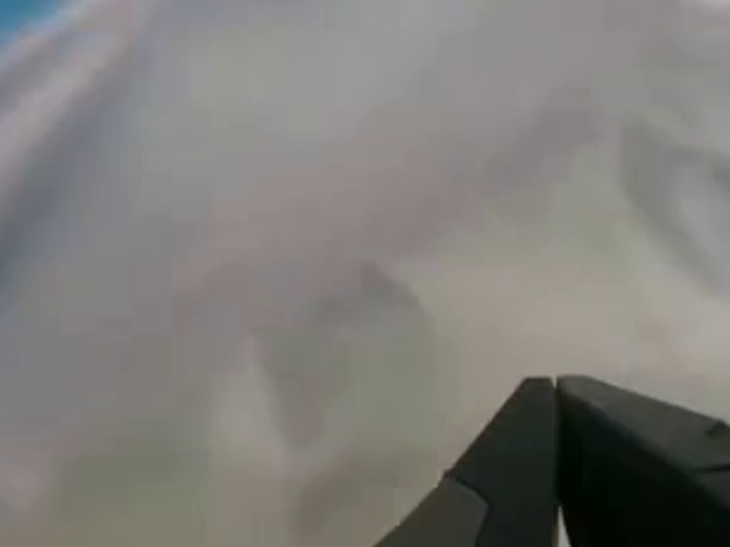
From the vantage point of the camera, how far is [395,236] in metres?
0.174

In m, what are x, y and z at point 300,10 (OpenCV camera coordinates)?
(-0.013, -0.057, 0.170)

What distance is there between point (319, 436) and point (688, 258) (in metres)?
0.094

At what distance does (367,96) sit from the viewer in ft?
0.561

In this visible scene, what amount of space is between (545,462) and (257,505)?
0.339 feet

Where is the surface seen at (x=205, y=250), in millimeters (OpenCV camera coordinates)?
(-33, -5, 169)

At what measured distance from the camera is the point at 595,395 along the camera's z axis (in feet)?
0.295

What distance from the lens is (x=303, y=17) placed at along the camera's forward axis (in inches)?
6.70

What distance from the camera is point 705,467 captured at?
2.45 inches

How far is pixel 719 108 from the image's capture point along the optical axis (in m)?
0.172

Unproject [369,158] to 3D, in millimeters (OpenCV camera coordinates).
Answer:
(2, -25, 171)

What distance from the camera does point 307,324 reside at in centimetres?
17.4

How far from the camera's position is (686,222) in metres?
0.173

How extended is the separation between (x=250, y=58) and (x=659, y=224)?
0.327 ft

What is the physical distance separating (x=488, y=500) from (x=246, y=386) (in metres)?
0.110

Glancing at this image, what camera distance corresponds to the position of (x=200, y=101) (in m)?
0.168

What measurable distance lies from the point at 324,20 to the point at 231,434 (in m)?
0.092

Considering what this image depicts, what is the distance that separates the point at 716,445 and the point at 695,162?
120 mm
